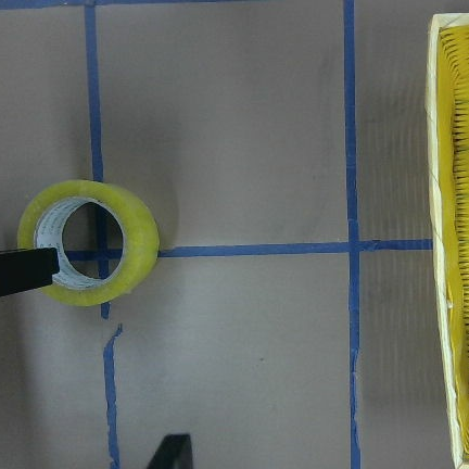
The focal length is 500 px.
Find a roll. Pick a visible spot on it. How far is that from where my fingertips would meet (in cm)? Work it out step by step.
Where the fingertips would meet: at (342, 443), depth ~ 16.0 cm
Roll: at (48, 212), depth ~ 43.5 cm
Ahead = object depth - fingertip depth = 43.5 - 16.0 = 27.5 cm
Right of the fingertips ~ -23.3 cm
Down from the fingertips ~ -10.1 cm
Distance = sqrt(ahead**2 + right**2 + down**2) = sqrt(27.5**2 + (-23.3)**2 + (-10.1)**2) = 37.4 cm
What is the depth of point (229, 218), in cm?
48.4
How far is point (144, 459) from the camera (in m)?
0.506
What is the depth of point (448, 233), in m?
0.440
